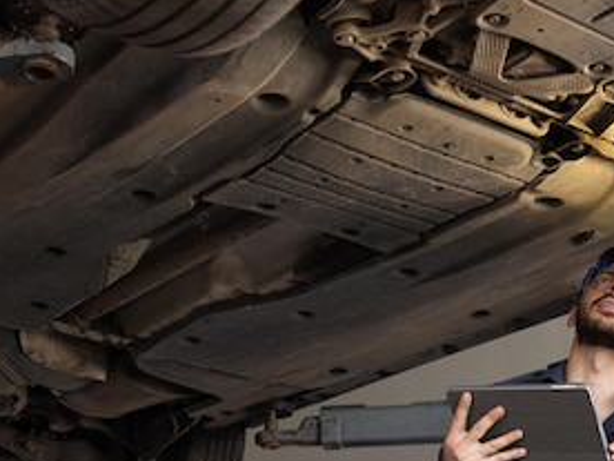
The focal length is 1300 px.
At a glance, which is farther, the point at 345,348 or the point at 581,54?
the point at 345,348

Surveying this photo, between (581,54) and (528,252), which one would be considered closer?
(581,54)

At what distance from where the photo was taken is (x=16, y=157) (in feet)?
8.72

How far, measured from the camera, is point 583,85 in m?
2.27

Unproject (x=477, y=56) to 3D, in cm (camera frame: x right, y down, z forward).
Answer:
(29, -30, 221)

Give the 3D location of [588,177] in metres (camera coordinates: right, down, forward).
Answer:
(0.59, -0.11, 2.69)

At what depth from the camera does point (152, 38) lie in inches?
71.9

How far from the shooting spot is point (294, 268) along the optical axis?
3.22 meters

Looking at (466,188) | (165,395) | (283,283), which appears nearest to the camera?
(466,188)

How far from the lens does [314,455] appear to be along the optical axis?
800 centimetres

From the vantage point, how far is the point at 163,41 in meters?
1.82

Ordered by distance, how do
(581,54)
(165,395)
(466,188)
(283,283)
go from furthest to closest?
(165,395) → (283,283) → (466,188) → (581,54)

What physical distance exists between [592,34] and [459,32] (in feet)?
0.83

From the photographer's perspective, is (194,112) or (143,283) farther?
(143,283)

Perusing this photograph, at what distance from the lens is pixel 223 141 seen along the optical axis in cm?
249

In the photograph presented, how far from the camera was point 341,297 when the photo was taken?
3.16 metres

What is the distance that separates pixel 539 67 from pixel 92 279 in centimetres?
133

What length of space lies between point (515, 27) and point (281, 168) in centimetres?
65

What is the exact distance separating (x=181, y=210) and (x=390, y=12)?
2.60ft

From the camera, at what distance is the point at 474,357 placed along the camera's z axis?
703cm

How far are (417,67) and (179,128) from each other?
0.45 meters

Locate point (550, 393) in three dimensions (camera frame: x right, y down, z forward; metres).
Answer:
(0.36, 0.24, 1.89)

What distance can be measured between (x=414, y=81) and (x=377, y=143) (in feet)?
0.68
